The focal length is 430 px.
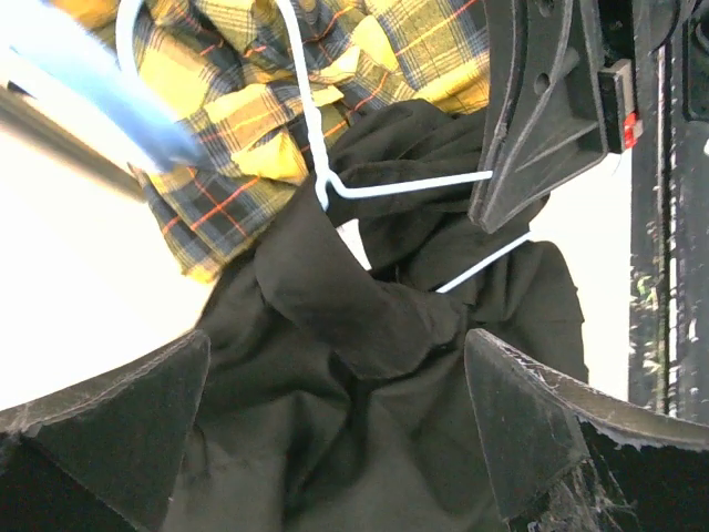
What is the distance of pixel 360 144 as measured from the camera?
13.89 inches

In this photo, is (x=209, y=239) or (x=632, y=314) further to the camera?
(x=632, y=314)

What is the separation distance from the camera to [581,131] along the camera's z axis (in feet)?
0.75

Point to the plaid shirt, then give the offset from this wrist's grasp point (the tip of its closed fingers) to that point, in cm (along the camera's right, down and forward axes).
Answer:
[255, 111], offset (-7.6, -15.2, 19.7)

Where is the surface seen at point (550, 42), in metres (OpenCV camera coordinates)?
(0.089, -0.106, 0.199)

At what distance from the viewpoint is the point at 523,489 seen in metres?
0.10

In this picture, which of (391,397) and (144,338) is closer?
(391,397)

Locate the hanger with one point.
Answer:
(421, 181)

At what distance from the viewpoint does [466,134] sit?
1.158 feet

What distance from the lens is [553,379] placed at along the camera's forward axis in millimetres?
100

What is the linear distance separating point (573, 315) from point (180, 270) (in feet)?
1.12

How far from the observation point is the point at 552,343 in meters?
0.37

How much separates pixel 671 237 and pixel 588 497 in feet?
1.47

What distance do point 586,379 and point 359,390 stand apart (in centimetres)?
21.5

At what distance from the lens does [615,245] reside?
0.42 m

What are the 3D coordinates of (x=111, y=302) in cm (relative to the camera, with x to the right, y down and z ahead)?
(-23.5, 3.0, 40.5)

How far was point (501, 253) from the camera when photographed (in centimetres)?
37.1

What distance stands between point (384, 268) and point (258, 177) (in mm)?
130

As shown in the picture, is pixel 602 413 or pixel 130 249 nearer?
pixel 602 413
